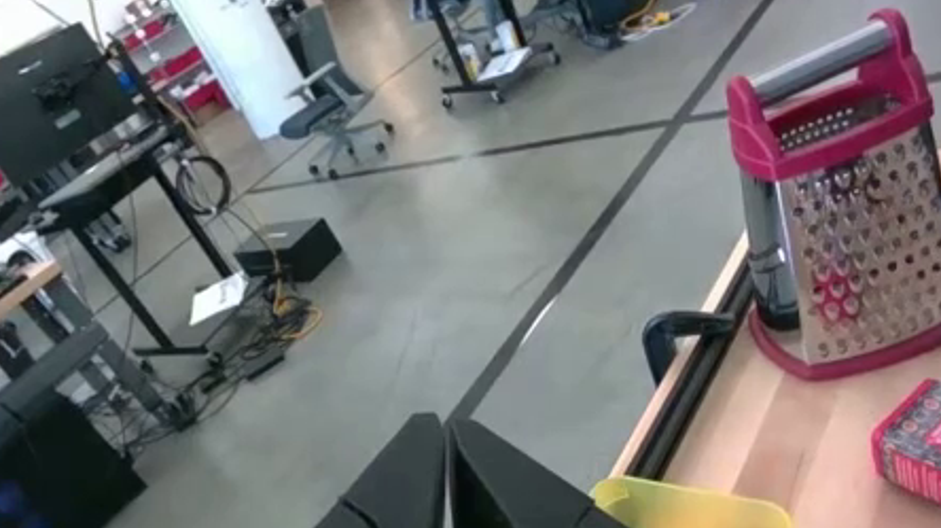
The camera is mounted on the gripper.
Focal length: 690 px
Q1. Where along the depth axis is the grater, counting from the camera?
A1. 51.1cm.

Q2. How long is it, the grater?
A2. 24.3cm.

